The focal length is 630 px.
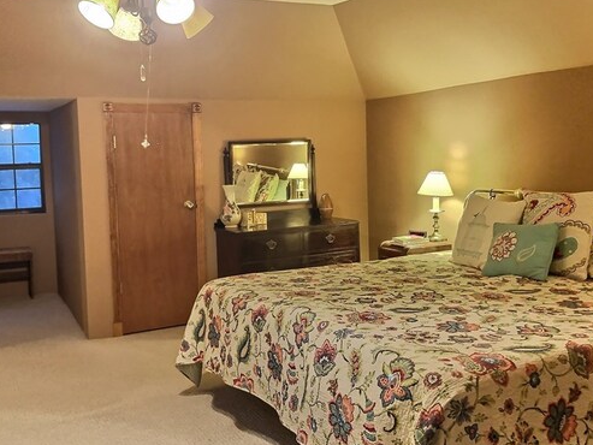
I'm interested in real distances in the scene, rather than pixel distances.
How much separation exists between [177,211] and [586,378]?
3.51 m

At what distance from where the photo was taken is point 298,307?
291 cm

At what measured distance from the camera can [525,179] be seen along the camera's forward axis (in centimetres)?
437

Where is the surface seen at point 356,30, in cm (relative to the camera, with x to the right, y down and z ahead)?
(48, -153, 496)

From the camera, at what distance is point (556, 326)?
258 cm

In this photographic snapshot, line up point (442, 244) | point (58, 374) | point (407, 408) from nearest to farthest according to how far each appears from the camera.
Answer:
point (407, 408)
point (58, 374)
point (442, 244)

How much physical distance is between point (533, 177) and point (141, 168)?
2.91 metres

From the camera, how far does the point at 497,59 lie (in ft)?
14.2

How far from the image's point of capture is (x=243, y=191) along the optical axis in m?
5.39

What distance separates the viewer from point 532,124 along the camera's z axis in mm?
4291

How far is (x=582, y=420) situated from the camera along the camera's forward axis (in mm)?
2360

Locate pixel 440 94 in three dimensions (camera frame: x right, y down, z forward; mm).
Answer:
(1158, -1030, 5044)

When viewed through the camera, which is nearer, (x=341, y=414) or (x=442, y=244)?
(x=341, y=414)

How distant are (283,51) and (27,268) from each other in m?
3.40

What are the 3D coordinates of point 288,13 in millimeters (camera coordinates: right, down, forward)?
(-64, -1586, 4724)

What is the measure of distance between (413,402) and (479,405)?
0.21 metres

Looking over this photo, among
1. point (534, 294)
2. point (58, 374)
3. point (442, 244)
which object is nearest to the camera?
point (534, 294)

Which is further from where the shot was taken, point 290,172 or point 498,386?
point 290,172

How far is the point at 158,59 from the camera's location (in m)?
4.66

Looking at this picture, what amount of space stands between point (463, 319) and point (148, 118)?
124 inches

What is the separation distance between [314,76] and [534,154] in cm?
202

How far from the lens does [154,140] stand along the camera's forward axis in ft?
16.3
